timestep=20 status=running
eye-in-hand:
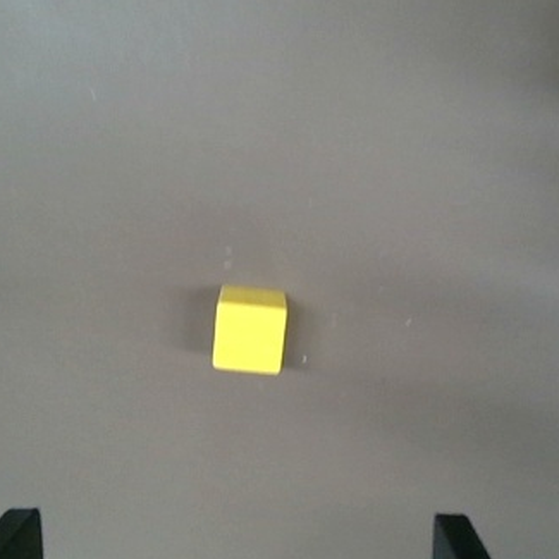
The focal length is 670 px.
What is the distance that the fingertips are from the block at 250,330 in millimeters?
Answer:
approx. 310mm
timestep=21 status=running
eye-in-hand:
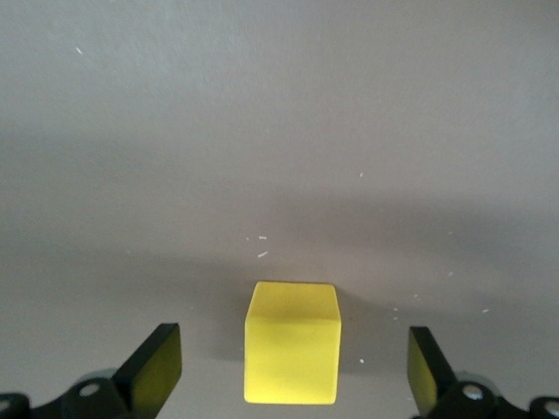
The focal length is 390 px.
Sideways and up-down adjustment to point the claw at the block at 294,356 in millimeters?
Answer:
left by 4mm and down by 28mm
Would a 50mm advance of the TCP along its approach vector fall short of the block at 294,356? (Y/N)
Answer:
N
